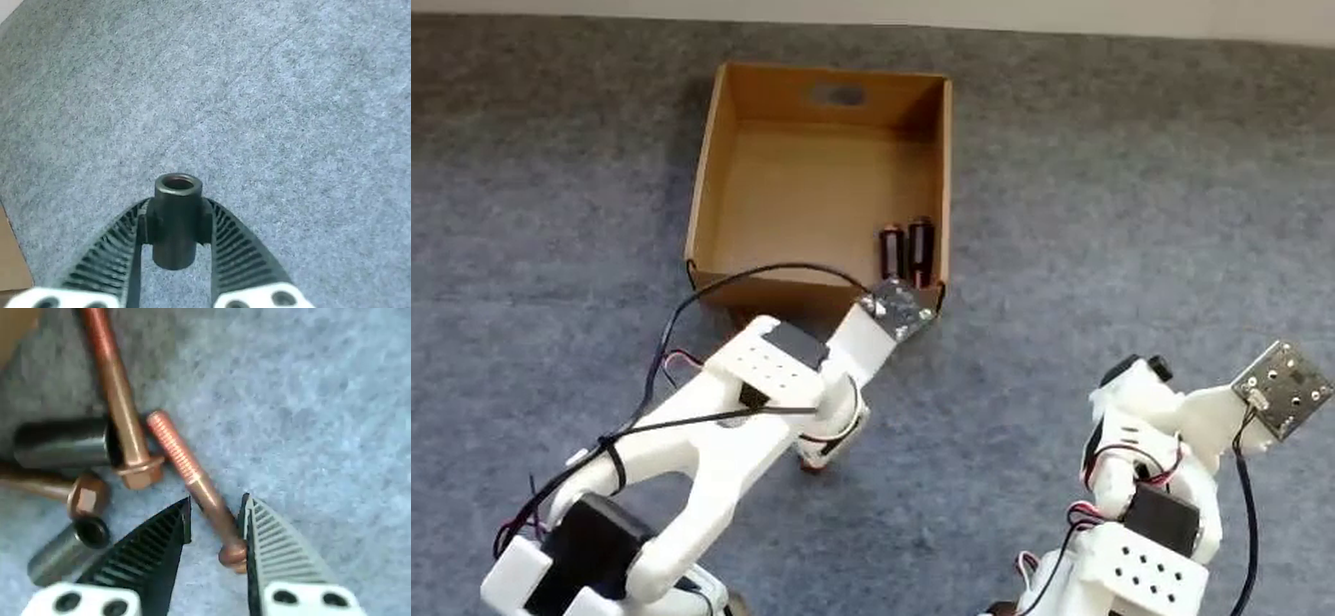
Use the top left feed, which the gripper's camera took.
Operator: Relative to the camera, is the point at (357,204) nearer than the dark cylindrical metal sleeve at (175,238)? Yes or no?
Robot: No
Operator: Tell me the distance from the viewpoint to the point at (355,79).
Robot: 7.1 in
Operator: Let me know the depth of the point at (66,115).
Robot: 10.2 in
Operator: How much distance separates the camera from the point at (351,48)?
Robot: 7.4 in
Operator: distance from camera to the point at (77,123)?
Robot: 9.9 in
Operator: From the camera, how far is the point at (168,92)?
Robot: 9.0 in
